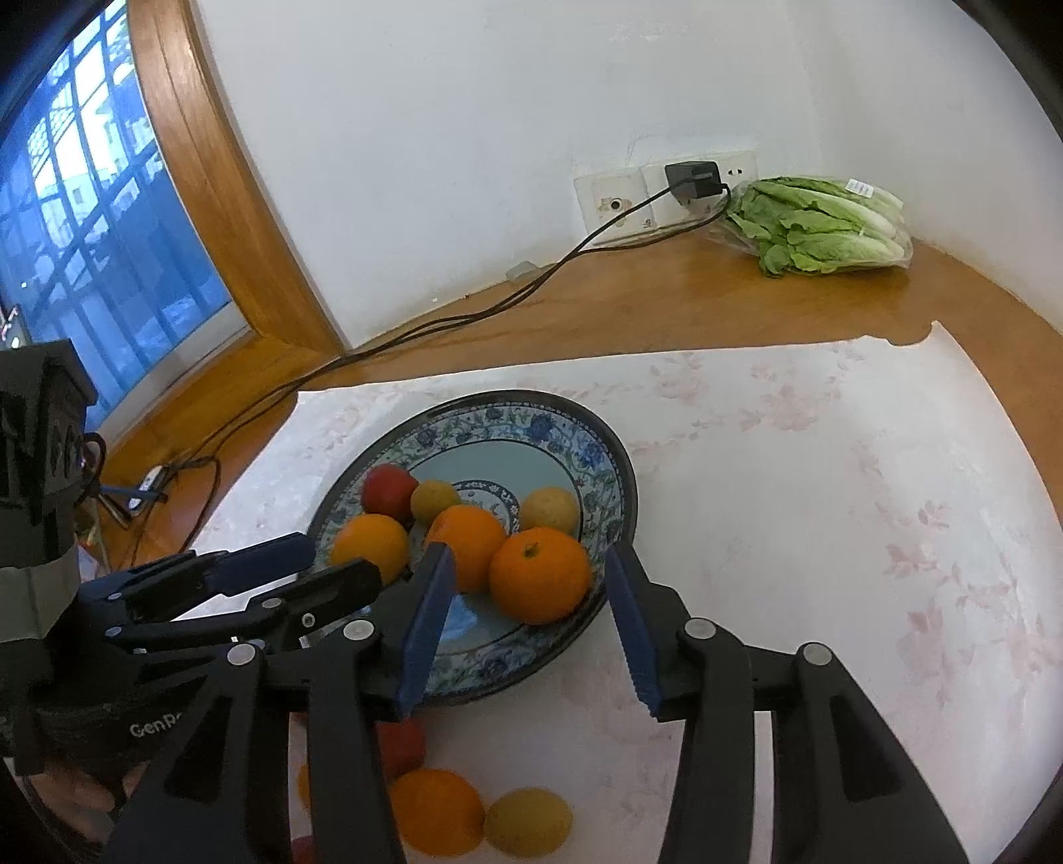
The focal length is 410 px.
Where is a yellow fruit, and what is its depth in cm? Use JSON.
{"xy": [548, 508], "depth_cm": 16.2}
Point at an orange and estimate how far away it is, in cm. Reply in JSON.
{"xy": [540, 571], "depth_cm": 12.9}
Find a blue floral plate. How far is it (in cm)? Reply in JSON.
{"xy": [503, 445], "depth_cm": 22.5}
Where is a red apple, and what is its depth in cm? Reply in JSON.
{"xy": [389, 487], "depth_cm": 19.3}
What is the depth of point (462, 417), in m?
0.244
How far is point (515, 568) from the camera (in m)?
0.133
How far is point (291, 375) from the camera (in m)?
0.454
